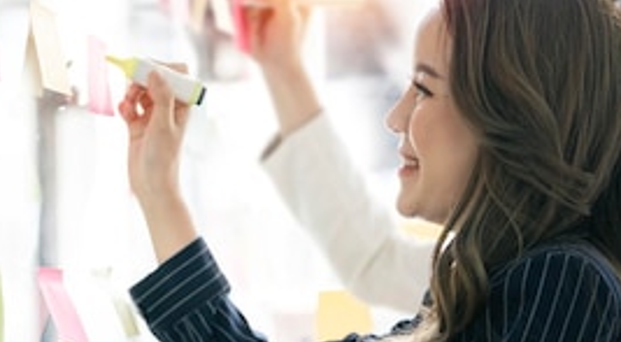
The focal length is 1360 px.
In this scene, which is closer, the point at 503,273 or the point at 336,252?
the point at 503,273

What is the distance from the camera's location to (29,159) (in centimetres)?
102

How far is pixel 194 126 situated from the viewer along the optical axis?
4.45ft

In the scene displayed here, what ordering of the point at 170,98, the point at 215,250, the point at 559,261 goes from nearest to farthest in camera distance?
the point at 559,261
the point at 170,98
the point at 215,250

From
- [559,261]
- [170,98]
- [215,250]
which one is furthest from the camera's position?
[215,250]

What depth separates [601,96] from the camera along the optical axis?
945 mm

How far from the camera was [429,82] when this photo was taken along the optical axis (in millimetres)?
978

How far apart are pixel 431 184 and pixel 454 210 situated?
0.10 ft

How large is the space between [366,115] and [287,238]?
27cm

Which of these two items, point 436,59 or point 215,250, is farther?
point 215,250

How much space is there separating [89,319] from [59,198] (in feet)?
0.33

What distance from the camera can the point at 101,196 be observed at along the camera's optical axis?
112 cm

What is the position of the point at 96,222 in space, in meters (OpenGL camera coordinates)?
(-0.18, -0.04, -1.12)

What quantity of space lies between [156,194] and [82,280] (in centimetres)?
9

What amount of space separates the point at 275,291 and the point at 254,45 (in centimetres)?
28

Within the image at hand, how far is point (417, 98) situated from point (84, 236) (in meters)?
0.29

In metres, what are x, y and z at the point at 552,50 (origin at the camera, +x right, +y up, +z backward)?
(0.16, 0.08, -0.94)

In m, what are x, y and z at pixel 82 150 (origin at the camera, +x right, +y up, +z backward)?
(-0.18, 0.02, -1.09)

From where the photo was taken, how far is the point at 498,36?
936mm

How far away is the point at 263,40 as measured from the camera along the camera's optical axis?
1.46 m

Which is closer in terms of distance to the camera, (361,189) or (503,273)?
(503,273)

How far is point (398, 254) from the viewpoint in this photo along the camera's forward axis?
1469 millimetres

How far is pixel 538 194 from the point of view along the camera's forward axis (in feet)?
3.04
